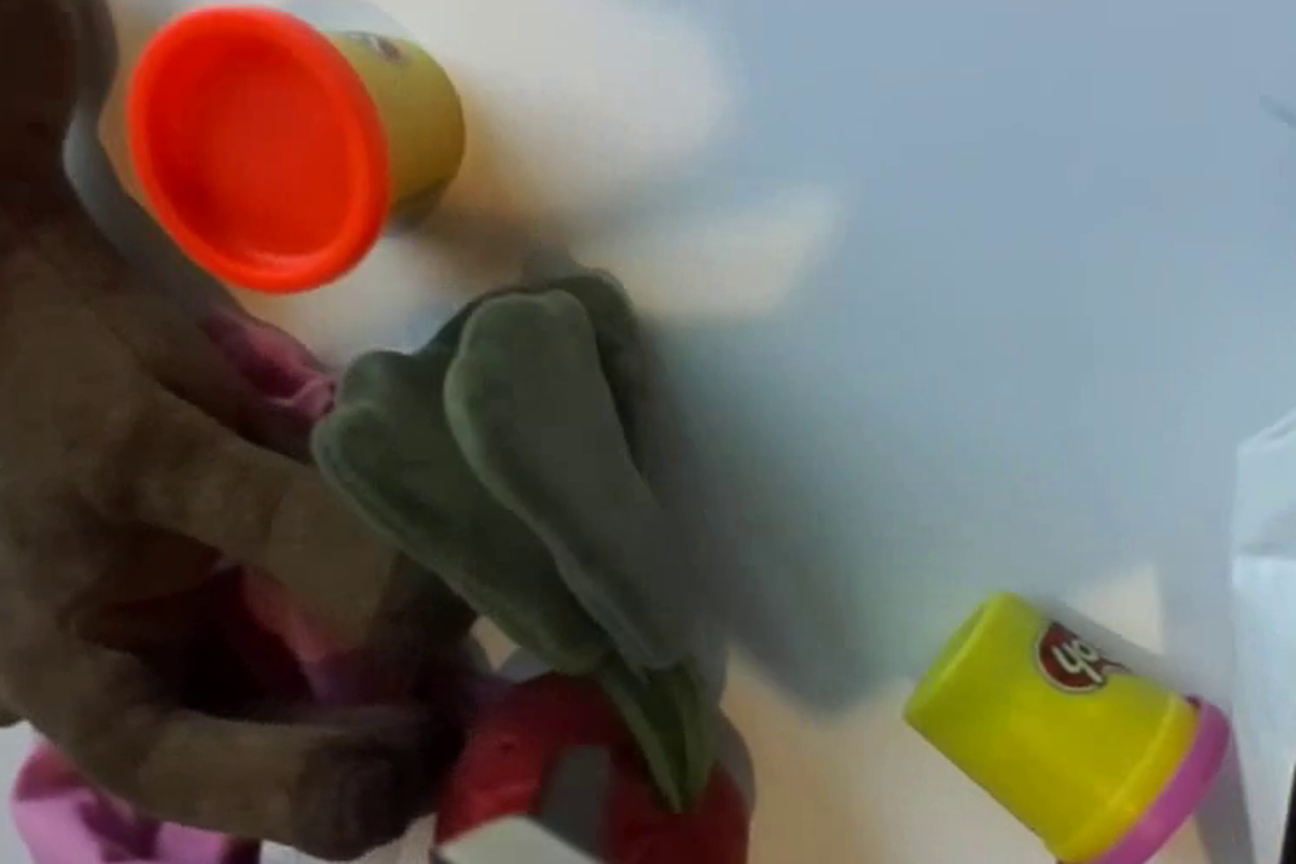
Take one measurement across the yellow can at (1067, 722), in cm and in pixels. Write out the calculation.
Real size ≈ 6.1 cm
Endpoints: (962, 621), (1178, 828)
Size in pixels = sqrt((1178 - 962)^2 + (828 - 621)^2) = 299 px
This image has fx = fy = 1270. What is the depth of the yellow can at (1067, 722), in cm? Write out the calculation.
Distance = focal length * real size / size in pixels = 1270 * 6.1 / 299 = 25.9 cm
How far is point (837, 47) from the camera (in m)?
0.255
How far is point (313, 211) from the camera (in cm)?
24.6
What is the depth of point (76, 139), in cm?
29.4
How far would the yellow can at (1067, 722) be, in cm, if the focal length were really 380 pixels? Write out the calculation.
Distance = focal length * real size / size in pixels = 380 * 6.1 / 299 = 7.8 cm
